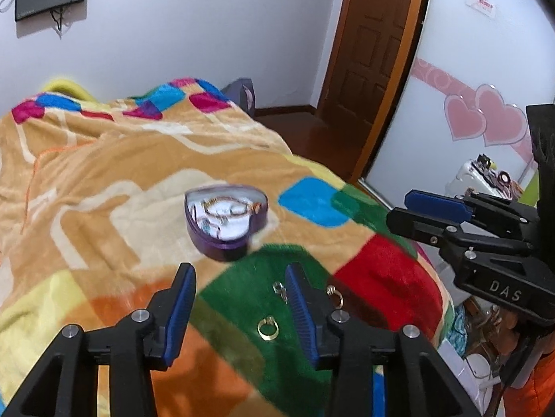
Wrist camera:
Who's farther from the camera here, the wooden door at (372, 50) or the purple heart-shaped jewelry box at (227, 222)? wooden door
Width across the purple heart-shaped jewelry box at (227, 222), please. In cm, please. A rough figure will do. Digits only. 9
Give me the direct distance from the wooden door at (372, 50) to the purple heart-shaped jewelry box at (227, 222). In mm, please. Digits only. 1933
